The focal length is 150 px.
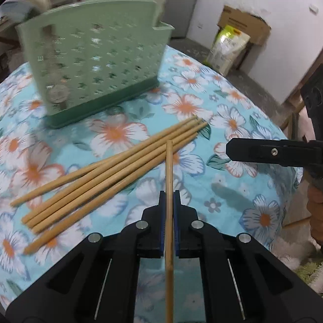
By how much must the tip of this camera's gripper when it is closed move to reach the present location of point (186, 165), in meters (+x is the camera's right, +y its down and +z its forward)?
(0.020, -0.028, 0.030)

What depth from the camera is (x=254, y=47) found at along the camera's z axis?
43.37 inches

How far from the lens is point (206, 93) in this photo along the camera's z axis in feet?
0.75

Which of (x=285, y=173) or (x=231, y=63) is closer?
(x=285, y=173)

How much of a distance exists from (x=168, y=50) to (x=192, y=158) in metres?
0.28

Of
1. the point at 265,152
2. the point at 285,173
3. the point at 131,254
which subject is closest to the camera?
the point at 131,254

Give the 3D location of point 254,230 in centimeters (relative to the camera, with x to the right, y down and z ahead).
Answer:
(10.0, 7.7, 13.3)

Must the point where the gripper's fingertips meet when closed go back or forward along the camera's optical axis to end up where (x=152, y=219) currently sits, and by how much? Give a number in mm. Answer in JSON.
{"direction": "back", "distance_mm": 43}

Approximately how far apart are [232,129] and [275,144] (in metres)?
0.12

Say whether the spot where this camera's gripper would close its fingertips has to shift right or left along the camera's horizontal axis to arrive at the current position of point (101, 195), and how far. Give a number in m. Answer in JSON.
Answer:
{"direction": "left", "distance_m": 0.060}

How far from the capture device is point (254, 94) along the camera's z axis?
1.22m

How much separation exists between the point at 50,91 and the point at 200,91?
0.22 meters

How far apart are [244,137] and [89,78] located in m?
0.22

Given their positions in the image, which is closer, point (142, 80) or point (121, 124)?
point (121, 124)

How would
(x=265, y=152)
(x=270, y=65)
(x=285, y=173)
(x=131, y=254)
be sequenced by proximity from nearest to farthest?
(x=131, y=254) → (x=265, y=152) → (x=285, y=173) → (x=270, y=65)

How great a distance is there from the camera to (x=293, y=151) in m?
0.07

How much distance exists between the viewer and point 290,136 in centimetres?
40.2

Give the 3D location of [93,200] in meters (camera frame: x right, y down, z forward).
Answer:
(-0.060, 0.034, 0.122)

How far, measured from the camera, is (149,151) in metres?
0.15

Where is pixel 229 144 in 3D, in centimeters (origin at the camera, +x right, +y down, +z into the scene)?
(5.4, -1.3, 11.4)

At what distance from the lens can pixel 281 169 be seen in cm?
17.9

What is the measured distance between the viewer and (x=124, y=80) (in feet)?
0.57

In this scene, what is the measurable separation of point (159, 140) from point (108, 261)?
0.409 feet

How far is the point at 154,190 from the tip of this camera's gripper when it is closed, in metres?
0.02

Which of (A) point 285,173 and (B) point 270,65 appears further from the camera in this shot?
(B) point 270,65

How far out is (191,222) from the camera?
0.08 m

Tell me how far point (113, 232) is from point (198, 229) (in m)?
0.08
